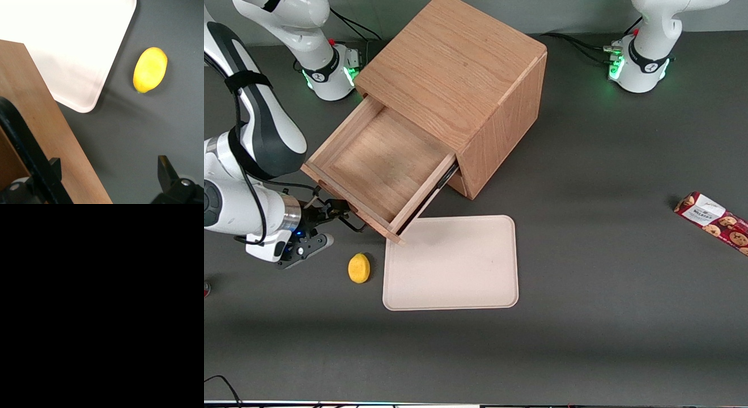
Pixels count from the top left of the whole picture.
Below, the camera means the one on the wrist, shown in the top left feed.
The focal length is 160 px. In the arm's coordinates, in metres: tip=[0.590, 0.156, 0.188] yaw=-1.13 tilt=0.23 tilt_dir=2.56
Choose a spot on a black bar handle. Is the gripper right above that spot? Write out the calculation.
Black bar handle: pixel (20, 140)
Spot straight below the gripper: (132, 103)
Offset right in the picture ≈ -0.036 m
Offset up in the picture ≈ 0.045 m (measured parallel to the ground, though from here the point appears below the landing spot)
Picture right, in the arm's axes = (cos(yaw), sin(yaw)) = (cos(-1.13), sin(-1.13)) = (0.427, -0.904)
Picture up, in the arm's axes = (-sin(yaw), cos(yaw)) = (0.904, 0.427)
Move = offset right × picture right + offset up × picture up = -0.036 × (0.427, -0.904) + 0.045 × (0.904, 0.427) = (0.025, 0.052) m
New position = tip + move = (0.590, 0.156) + (0.025, 0.052) = (0.615, 0.208) m
Distance to move = √(0.025² + 0.052²) = 0.058 m
Lined up (within 0.02 m)? 0.058 ≥ 0.02, so no
